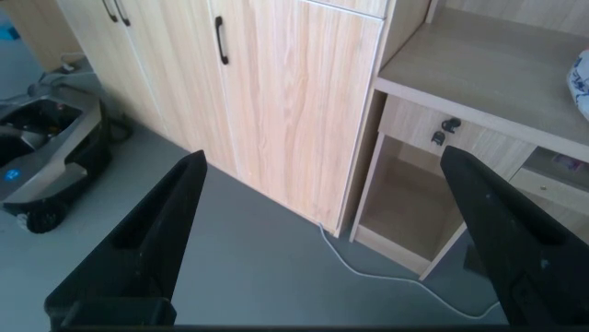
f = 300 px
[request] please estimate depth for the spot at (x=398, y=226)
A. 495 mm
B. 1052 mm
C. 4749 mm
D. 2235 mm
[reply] B
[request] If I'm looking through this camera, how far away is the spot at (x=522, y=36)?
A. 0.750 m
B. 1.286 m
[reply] A
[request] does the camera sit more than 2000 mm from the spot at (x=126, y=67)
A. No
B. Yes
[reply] A
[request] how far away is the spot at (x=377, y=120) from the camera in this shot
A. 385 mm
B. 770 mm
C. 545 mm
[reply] B
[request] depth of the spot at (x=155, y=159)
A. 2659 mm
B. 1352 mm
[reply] B
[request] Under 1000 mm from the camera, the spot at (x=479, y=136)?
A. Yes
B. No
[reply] A
